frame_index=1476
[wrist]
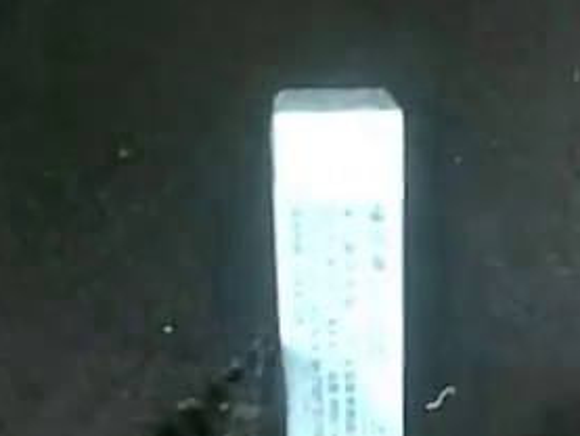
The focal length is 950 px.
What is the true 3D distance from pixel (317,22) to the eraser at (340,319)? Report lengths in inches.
Roughly 1.5 in.
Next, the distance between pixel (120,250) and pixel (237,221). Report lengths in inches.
The distance is about 0.7 in.
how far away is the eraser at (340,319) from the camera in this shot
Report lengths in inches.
That's 4.7 in.
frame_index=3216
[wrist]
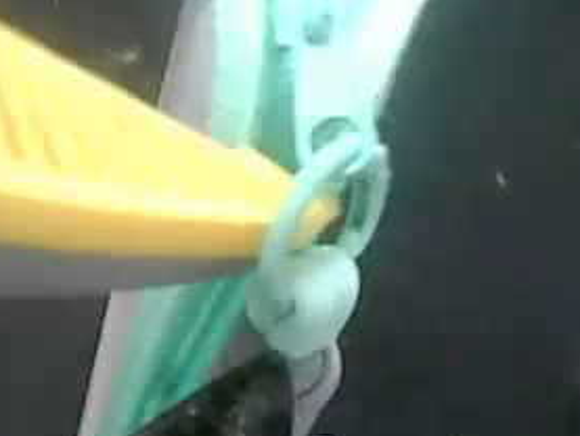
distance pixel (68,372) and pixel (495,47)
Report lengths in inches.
Looks like 9.5 in.
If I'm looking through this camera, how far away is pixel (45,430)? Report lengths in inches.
It's roughly 11.8 in from the lens.
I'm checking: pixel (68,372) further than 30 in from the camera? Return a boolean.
false
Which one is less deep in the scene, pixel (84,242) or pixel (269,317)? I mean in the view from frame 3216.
Pixel (84,242), it seems.
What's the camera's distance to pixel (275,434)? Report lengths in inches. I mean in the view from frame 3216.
About 4.9 in from the camera.
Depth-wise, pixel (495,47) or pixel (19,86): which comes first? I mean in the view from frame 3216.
Going with pixel (19,86).
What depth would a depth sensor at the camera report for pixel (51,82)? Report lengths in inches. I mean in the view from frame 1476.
I'd estimate 5.0 in.
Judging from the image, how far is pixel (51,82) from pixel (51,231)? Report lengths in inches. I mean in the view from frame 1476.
Looks like 0.8 in.
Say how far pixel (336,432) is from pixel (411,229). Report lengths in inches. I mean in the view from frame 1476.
It's about 1.2 in.
